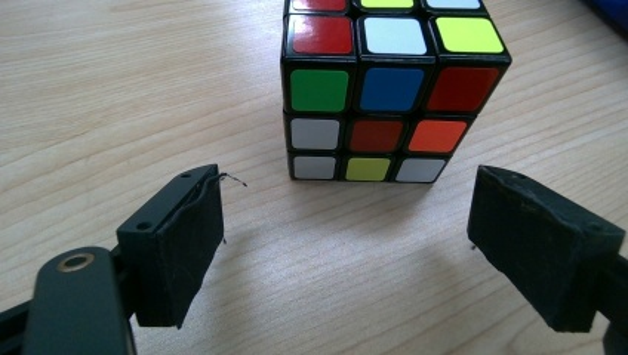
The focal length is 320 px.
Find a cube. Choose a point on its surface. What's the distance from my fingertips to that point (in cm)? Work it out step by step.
Where the fingertips would meet: pixel (341, 198), depth ≈ 11.4 cm
Cube: pixel (378, 95), depth ≈ 7.8 cm
Ahead = object depth - fingertip depth = 7.8 - 11.4 = -3.6 cm
Right of the fingertips ≈ 0.6 cm
Down from the fingertips ≈ -2.7 cm
Straight-line distance = √(ahead² + right² + down²) = √((-3.6)² + 0.6² + (-2.7)²) = 4.5 cm
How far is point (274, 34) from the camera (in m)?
0.172
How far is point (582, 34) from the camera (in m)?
0.173
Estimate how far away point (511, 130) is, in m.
0.138
